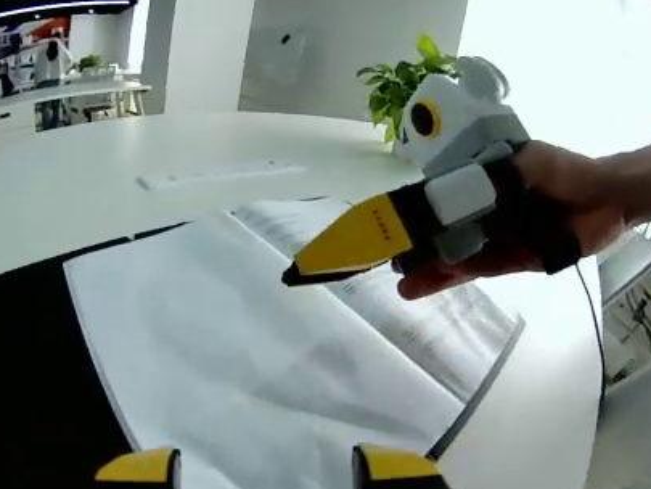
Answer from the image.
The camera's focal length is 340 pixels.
Comparing how far the spot at pixel (x=553, y=311) and the blank page at (x=230, y=375) are from the camera, the nearer is the blank page at (x=230, y=375).
From where the picture was taken, the spot at pixel (x=211, y=63) is about 2497 millimeters away.
The distance between the lens and the spot at pixel (x=44, y=87) is 2779 millimeters.
The estimated depth of the spot at pixel (x=126, y=338) from the camera is 191 millimeters.
The camera is separated from the spot at pixel (x=386, y=364) by 224 millimeters.
